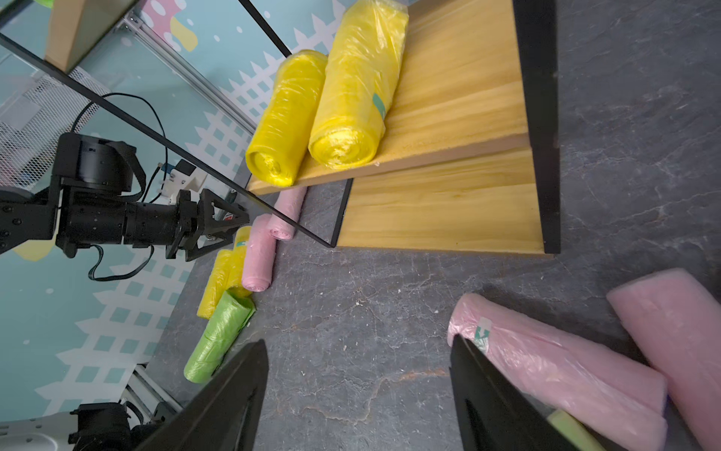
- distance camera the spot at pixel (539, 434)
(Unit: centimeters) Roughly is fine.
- About 5 cm
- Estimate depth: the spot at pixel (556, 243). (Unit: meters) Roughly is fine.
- About 0.22 m
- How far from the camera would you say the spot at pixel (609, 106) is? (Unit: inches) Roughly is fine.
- About 11 in
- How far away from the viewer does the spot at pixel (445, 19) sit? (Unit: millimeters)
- About 226 mm
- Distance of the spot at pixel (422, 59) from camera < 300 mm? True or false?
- True
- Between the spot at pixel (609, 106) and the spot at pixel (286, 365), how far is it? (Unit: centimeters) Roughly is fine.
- About 51 cm
